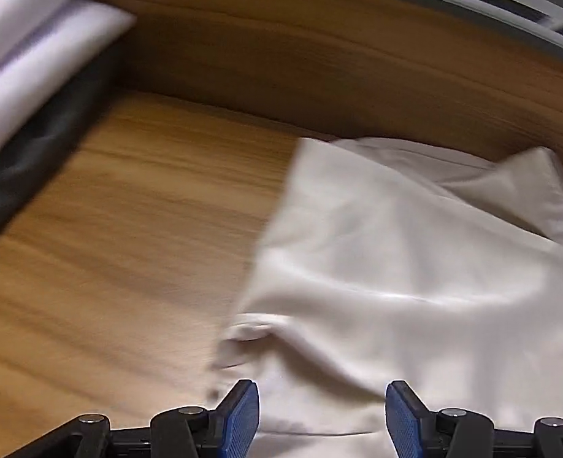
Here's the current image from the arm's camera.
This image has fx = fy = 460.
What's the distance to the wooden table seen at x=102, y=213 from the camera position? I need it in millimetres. Estimated at 306 millimetres.
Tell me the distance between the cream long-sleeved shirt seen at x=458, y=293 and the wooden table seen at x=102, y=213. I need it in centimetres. About 24.0 centimetres.
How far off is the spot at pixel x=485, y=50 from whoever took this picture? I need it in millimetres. I'd say 291 millimetres.
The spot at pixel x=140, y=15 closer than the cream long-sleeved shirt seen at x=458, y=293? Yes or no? no
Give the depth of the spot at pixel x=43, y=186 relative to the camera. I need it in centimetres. Roughly 31.8 centimetres from the viewpoint.
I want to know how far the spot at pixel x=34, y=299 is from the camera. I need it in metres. 0.257 metres from the camera.
